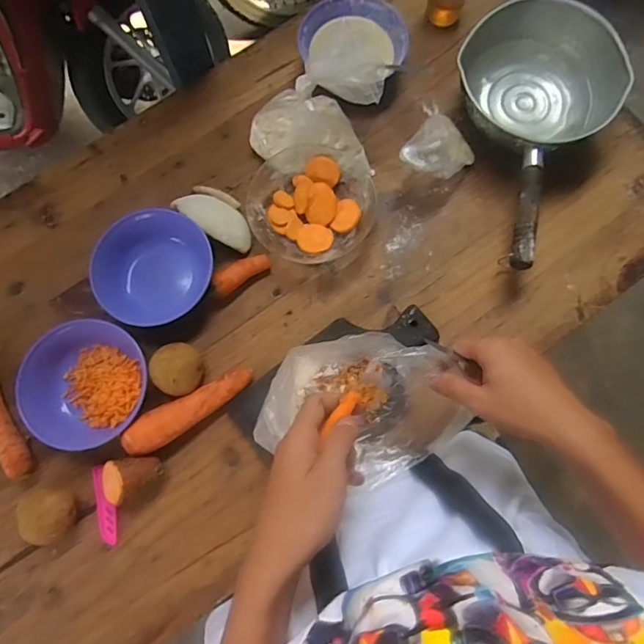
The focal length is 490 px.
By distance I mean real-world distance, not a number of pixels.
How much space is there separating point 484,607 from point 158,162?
0.688 m

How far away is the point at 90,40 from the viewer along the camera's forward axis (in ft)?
4.505

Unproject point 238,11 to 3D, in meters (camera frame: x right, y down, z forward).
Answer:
(-0.327, -1.219, 1.927)

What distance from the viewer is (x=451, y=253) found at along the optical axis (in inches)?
26.14

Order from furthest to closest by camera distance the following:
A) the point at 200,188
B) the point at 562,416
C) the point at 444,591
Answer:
the point at 200,188 > the point at 562,416 > the point at 444,591

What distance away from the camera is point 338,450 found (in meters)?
0.347

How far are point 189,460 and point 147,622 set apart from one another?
0.585 feet

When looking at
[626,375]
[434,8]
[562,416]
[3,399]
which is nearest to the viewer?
[562,416]

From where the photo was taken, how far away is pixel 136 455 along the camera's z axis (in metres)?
0.562

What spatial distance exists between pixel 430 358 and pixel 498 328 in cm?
21.9

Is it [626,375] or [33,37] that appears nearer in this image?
[33,37]

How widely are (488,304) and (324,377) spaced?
24.1 centimetres

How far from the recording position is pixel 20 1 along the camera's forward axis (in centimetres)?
119.9

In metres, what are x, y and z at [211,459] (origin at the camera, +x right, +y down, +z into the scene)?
(-0.133, 0.166, 0.592)

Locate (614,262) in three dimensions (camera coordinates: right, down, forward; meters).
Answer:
(0.401, -0.082, 0.674)

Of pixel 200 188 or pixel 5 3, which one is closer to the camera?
pixel 200 188

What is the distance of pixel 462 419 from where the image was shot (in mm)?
477

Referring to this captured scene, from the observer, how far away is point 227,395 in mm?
591

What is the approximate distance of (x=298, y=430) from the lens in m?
0.366

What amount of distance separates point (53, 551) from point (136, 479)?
13.8cm

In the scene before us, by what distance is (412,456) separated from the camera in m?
0.498

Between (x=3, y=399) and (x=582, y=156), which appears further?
(x=582, y=156)

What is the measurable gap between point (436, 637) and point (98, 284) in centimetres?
52.6
